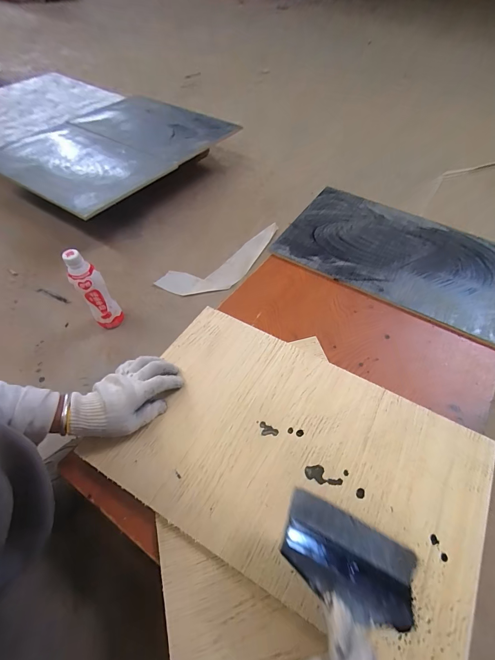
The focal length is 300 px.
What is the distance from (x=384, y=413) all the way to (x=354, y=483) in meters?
0.13

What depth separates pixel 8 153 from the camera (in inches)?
42.02

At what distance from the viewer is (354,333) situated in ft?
2.01

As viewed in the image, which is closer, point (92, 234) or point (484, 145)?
point (92, 234)

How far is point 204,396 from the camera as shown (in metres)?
0.51

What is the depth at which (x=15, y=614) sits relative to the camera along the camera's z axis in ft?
1.48

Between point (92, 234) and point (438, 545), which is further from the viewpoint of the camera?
point (92, 234)

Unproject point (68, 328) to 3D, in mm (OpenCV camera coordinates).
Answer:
(-443, 3, 777)

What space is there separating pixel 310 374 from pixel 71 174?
937 mm

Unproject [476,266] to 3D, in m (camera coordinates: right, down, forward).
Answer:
(0.561, -0.151, 0.705)

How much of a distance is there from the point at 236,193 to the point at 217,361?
0.80 m

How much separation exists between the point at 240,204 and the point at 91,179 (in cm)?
45.7

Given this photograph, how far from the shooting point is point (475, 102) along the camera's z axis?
1.41 metres

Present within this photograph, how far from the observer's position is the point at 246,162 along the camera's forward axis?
4.287 feet

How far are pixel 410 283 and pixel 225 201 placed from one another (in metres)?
0.70

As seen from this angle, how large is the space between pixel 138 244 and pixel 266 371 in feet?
2.38

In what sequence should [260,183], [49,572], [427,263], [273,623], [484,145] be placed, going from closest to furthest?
[273,623], [49,572], [427,263], [260,183], [484,145]

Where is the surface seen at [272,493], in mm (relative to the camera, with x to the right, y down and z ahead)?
(37, 242, 414)

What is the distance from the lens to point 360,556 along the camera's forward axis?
0.31 metres

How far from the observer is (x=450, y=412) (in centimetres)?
49.6

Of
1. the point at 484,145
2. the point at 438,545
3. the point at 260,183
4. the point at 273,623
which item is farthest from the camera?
the point at 484,145

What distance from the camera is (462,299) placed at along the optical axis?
0.65m

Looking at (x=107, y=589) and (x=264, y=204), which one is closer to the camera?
(x=107, y=589)
